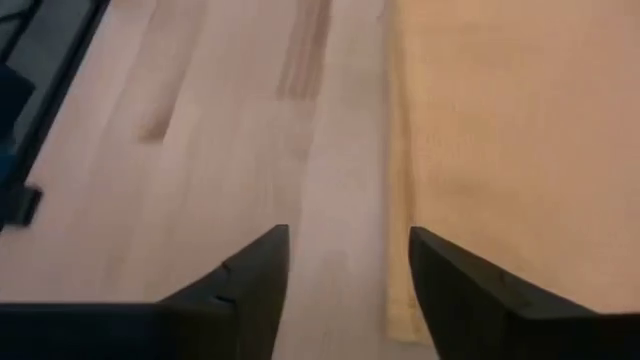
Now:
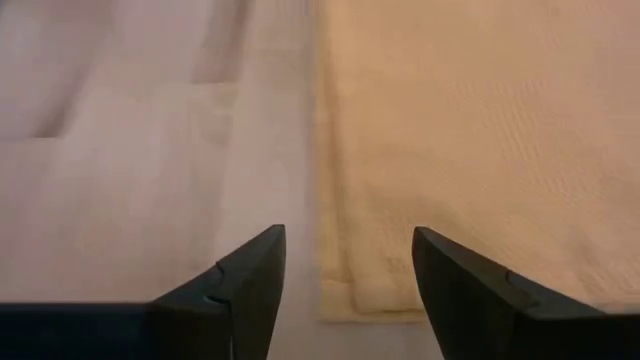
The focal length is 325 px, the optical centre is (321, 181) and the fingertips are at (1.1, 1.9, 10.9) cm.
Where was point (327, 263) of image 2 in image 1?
[395, 289]
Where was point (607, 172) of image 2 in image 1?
out of view
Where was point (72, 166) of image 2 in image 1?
[172, 169]
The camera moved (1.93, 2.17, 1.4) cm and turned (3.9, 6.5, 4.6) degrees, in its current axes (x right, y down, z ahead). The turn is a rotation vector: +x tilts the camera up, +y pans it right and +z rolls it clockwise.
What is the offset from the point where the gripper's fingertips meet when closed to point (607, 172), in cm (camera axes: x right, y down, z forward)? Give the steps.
Match in image 1: out of view, so can't triangulate
Estimated depth ~ 14.0 cm
Right of the camera ~ 12.5 cm
Down from the camera ~ -0.4 cm
Offset = (right, down, depth) - fingertips = (12.5, -0.4, 14.0) - (1.1, 1.9, 10.9) = (11.4, -2.3, 3.1) cm
If I closed now, would that point be between the fingertips? no
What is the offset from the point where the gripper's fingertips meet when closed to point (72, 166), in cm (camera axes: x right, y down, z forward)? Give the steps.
Match in image 1: (172, 169)
Lens distortion: small
Without the rotation = (172, 169) rotated by (-3.9, -6.5, -4.6) degrees = (125, 205)
Disparity in x = 125 - 72 = 53 px
Pixels from centre = 125 - 321 = -196 px
Depth = (focal length * move right - pixels from centre * move ahead) / disparity = (325 * 1.93 - (-196) * 1.4) / 53 = (627.25 - (-274.4)) / 53 = 901.65 / 53 = 17.0 cm
Right of the camera ~ -13.2 cm
Down from the camera ~ -0.8 cm
Offset = (right, down, depth) - fingertips = (-13.2, -0.8, 17.0) - (1.1, 1.9, 10.9) = (-14.3, -2.7, 6.1) cm
If I closed now, would that point be between the fingertips? no
